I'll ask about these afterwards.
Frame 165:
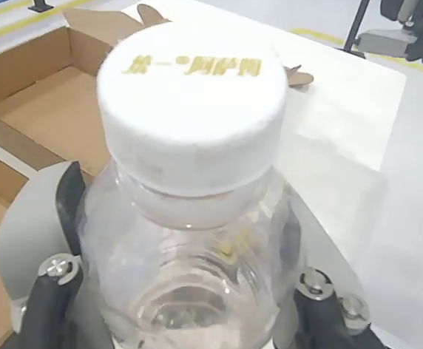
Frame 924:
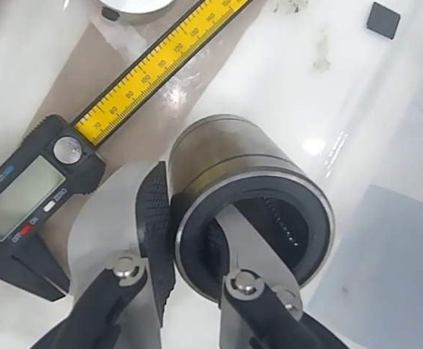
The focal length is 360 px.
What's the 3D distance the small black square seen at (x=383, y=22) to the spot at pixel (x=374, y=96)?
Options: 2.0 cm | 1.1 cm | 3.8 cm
3.8 cm
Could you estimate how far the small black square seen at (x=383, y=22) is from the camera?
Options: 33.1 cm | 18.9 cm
18.9 cm
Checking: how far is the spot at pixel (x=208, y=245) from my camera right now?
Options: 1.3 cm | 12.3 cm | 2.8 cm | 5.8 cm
12.3 cm
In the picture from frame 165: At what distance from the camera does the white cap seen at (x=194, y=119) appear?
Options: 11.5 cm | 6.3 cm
6.3 cm
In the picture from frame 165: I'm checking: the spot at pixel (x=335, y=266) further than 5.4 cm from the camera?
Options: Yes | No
Yes
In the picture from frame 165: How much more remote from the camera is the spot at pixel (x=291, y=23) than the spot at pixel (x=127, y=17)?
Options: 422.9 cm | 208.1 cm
208.1 cm
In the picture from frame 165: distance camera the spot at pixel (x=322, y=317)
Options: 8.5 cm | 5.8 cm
8.5 cm
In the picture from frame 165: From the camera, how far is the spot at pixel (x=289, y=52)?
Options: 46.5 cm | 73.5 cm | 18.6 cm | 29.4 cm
73.5 cm
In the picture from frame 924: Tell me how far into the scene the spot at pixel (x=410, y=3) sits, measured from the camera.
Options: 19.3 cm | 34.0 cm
19.3 cm
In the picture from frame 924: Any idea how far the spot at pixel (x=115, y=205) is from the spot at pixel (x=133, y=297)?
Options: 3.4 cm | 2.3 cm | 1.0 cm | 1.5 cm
3.4 cm
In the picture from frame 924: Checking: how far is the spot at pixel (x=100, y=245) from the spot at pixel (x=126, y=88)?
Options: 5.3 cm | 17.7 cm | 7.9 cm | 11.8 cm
7.9 cm
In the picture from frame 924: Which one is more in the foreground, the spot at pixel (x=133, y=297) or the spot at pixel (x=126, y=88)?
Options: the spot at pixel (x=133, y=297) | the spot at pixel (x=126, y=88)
the spot at pixel (x=133, y=297)
